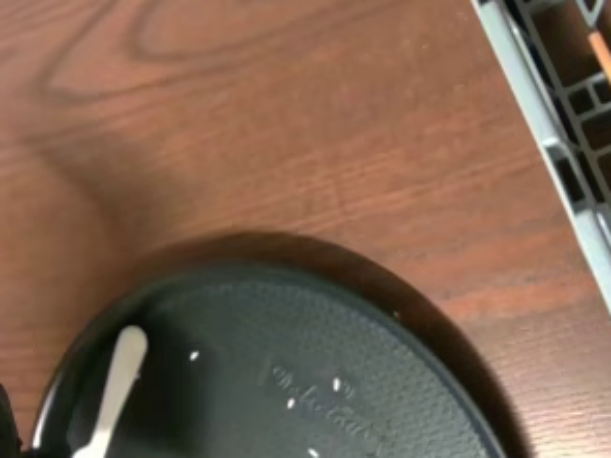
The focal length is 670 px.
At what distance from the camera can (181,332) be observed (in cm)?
46.1

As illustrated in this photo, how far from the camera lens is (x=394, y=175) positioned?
15.56 inches

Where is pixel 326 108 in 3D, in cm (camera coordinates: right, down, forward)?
(1.4, -7.5, 41.5)

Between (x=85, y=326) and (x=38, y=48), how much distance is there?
21.6 centimetres

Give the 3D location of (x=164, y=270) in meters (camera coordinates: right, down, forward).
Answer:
(-0.095, 0.028, 0.473)

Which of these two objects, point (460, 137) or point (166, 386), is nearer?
point (460, 137)

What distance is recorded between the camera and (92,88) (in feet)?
1.640

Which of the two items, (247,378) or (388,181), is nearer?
(388,181)

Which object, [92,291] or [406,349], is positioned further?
[92,291]

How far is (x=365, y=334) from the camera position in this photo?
40.0 centimetres

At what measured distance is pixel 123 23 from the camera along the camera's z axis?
1.594 feet

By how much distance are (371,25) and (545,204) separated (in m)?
0.149

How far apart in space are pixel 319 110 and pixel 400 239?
95mm

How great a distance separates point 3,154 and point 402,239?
0.335 m

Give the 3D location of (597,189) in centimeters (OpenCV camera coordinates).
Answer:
(14.9, -2.0, 33.1)

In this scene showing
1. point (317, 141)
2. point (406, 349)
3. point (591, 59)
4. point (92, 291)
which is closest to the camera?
point (591, 59)

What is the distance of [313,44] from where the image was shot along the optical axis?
418mm

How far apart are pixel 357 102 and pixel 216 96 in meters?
0.102

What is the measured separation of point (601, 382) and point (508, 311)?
59 mm

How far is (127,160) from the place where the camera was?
0.487 m

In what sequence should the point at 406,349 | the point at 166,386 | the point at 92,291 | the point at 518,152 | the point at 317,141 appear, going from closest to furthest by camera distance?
the point at 518,152 → the point at 406,349 → the point at 317,141 → the point at 166,386 → the point at 92,291

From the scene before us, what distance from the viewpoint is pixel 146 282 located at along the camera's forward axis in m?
0.467

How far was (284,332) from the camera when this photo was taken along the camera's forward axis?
0.425m
